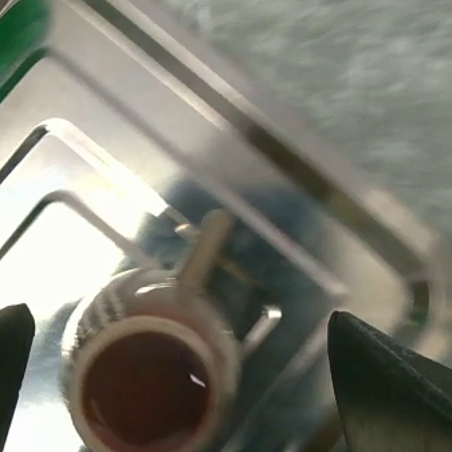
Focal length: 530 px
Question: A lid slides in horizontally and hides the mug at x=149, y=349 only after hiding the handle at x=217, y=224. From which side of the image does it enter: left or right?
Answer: right

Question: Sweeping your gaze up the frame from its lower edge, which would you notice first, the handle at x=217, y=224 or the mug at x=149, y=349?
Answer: the mug

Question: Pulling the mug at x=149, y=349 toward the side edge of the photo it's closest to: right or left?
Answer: left

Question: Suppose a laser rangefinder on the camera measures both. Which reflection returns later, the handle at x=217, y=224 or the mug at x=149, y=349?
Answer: the handle

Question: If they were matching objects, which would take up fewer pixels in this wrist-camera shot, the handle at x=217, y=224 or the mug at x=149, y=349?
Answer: the handle

